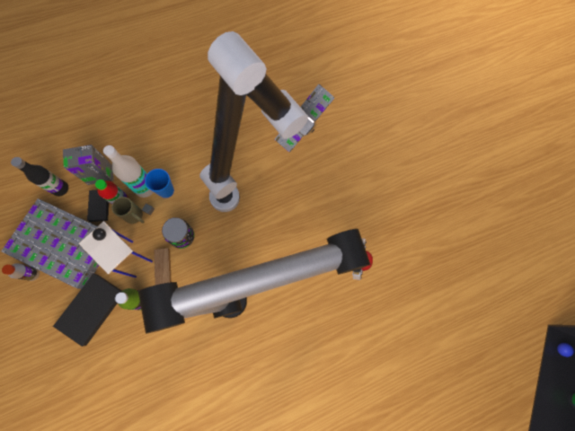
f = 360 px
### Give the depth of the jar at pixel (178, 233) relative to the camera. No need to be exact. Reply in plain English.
Measured from the camera, the jar at pixel (178, 233) is 1153 millimetres away.

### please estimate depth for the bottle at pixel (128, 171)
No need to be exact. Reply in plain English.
The camera is separated from the bottle at pixel (128, 171) by 1098 millimetres.

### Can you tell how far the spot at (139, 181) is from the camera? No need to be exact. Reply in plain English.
In camera coordinates, the spot at (139, 181) has a depth of 1171 millimetres.

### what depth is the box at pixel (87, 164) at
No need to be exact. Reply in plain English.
Relative to the camera, the box at pixel (87, 164) sits at a depth of 1150 millimetres.

